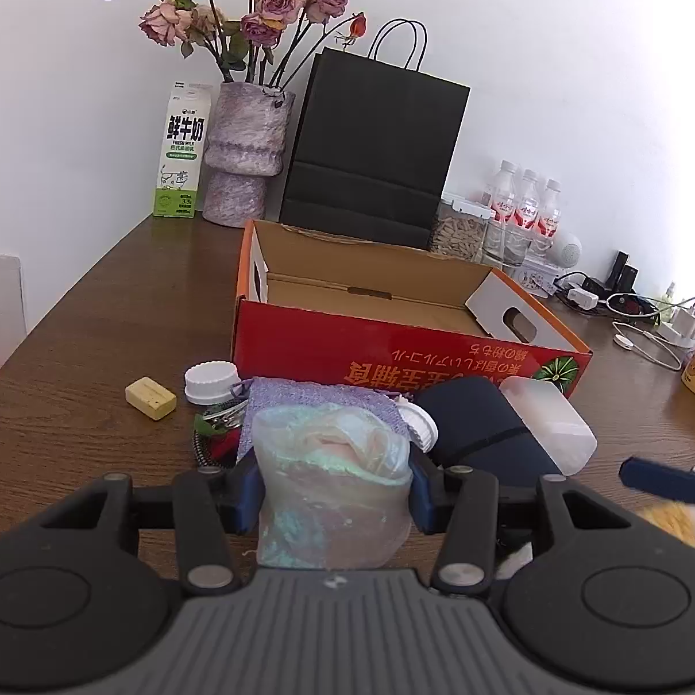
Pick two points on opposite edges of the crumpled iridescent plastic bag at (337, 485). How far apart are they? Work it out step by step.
Physical span ~ 4.1 cm
Edge pixels: (265, 488), (410, 483)
Span in pixels = sqrt((410 - 265)**2 + (488 - 483)**2) = 145 px
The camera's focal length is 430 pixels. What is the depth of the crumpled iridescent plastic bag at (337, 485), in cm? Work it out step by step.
Distance = focal length * physical span / span in pixels = 430 * 4.1 / 145 = 12.2 cm
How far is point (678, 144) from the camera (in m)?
0.760
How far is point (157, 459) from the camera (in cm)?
24.0
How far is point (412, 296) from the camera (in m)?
0.562
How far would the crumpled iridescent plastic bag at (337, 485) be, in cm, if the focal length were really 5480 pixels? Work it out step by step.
Distance = focal length * physical span / span in pixels = 5480 * 4.1 / 145 = 155.0 cm
